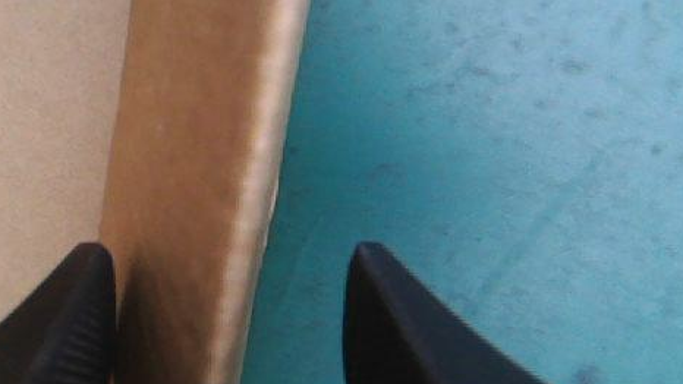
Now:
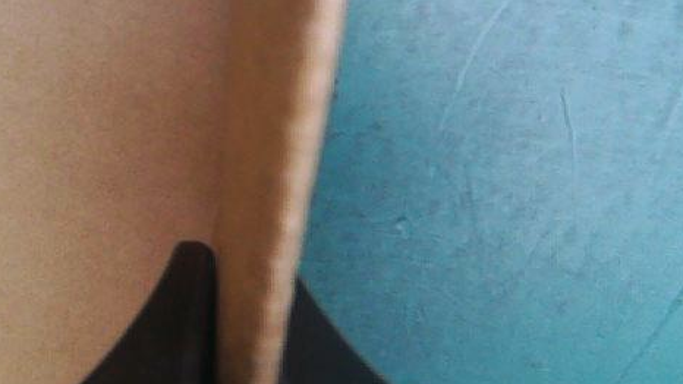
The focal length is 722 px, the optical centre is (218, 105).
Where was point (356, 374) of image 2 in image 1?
on the gripper
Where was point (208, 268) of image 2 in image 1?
on the gripper
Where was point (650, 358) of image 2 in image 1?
out of view
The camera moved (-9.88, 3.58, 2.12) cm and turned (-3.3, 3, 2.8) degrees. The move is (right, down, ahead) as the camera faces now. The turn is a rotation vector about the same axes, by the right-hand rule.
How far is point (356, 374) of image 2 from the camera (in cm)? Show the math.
Match in image 1: it moves with the camera, so can't triangulate
Depth by eye: about 8.0 cm
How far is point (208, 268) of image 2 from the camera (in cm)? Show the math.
Match in image 1: it moves with the camera, so can't triangulate
Depth by eye: about 10.7 cm
